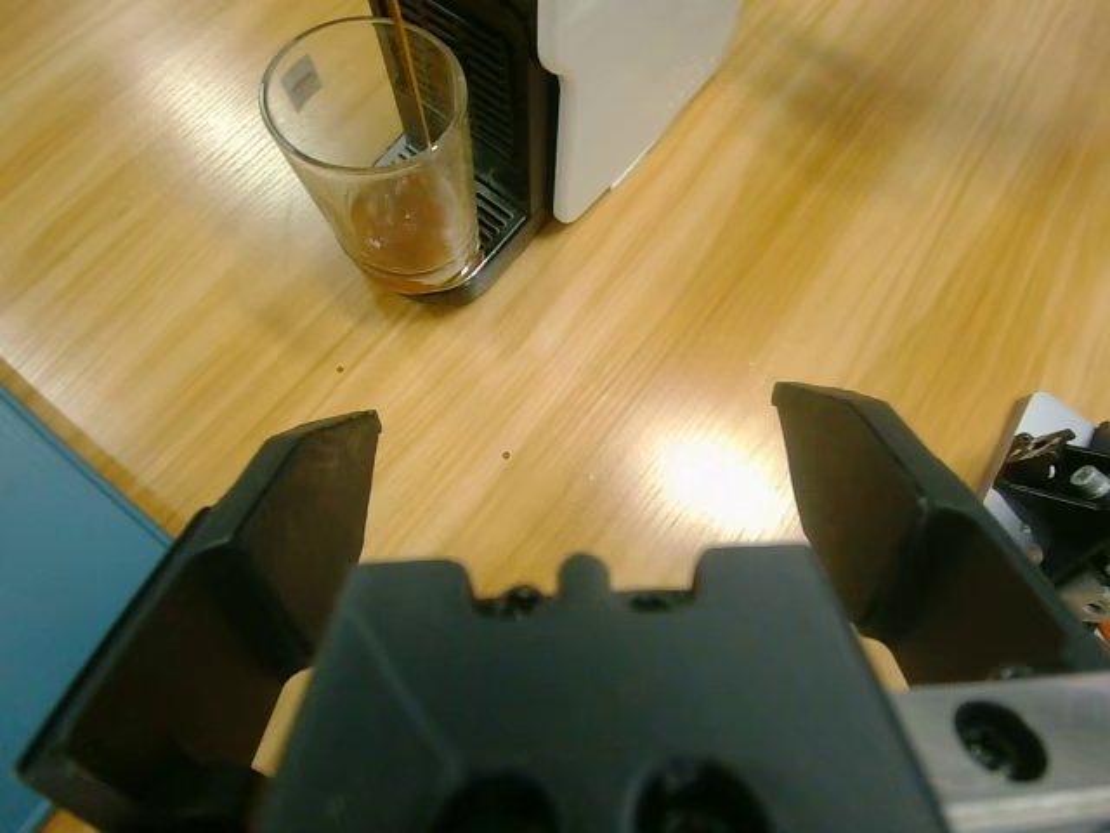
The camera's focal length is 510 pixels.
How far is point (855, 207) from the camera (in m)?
0.32
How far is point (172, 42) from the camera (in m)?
0.31
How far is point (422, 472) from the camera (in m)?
0.26
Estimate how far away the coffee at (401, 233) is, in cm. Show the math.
True size ≈ 4.7 cm
Opposite edges: (354, 241), (465, 223)
Size in the image = sqrt((465 - 354)^2 + (241 - 223)^2) = 112 px
Depth = focal length * true size / size in the image = 510 * 4.7 / 112 = 21.4 cm
